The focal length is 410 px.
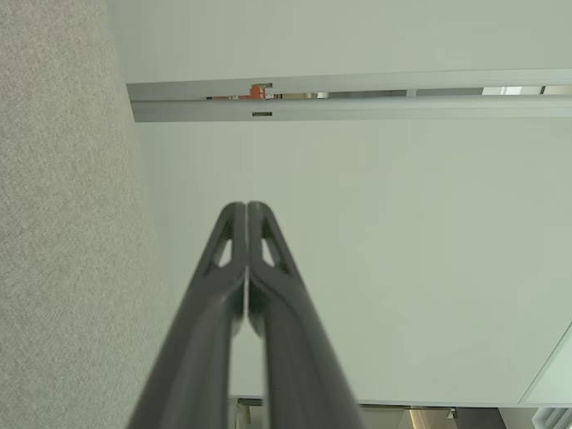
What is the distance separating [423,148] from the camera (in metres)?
0.725

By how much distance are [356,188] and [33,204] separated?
2.018ft

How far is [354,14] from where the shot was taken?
0.585m

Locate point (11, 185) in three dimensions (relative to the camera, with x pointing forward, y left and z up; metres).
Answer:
(0.195, 0.145, 0.015)

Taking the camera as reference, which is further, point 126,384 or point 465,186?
point 465,186

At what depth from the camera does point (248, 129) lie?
27.41 inches

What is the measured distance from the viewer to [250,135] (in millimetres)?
702

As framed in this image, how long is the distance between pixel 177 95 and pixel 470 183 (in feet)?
1.792

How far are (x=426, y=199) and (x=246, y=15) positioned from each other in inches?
18.21

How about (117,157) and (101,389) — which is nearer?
(101,389)

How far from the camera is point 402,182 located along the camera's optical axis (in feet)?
2.501

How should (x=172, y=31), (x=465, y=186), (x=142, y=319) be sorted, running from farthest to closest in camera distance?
(x=465, y=186)
(x=172, y=31)
(x=142, y=319)

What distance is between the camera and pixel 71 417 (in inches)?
10.08

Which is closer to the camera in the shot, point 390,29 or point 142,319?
point 142,319

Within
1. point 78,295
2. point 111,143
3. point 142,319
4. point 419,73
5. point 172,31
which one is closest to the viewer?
point 78,295

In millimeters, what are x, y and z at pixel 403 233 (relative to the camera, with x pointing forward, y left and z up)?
(831, -230, -35)

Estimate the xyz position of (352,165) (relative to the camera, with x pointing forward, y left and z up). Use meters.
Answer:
(0.736, -0.119, 0.089)

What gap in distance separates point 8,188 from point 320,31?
0.521m

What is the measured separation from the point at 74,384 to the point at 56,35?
235mm

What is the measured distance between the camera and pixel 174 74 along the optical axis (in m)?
0.632

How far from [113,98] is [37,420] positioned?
0.863 ft

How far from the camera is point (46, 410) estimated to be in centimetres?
22.9

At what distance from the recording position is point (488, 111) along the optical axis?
697mm
